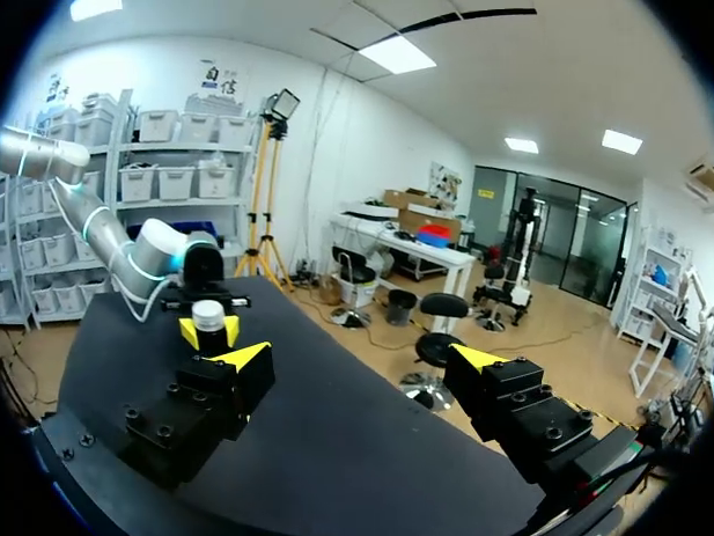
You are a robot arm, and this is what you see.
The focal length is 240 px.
Judging by eye, the bottle at (208, 321) is 238 millimetres from the camera.
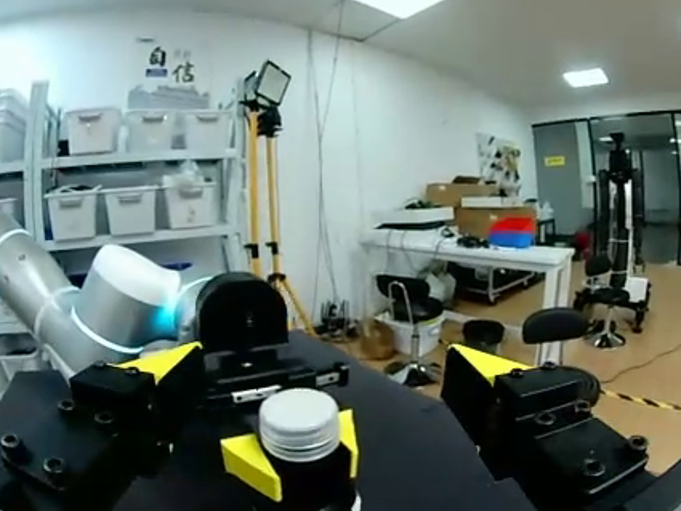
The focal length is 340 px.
Judging by eye, the surface at (411, 385) is 1821 millimetres from the camera.
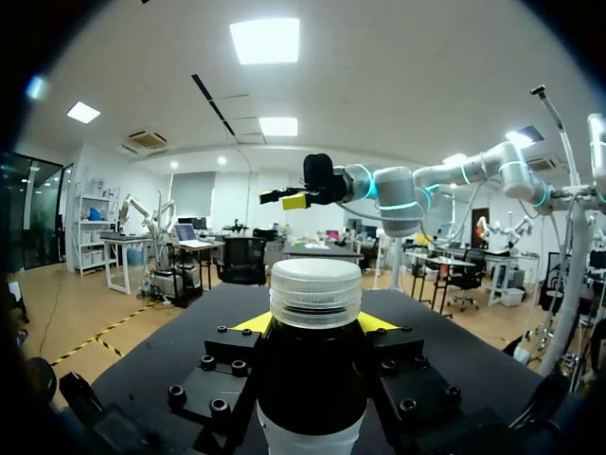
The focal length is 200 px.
Judging by eye, the surface at (260, 241) is 2091 millimetres from the camera.
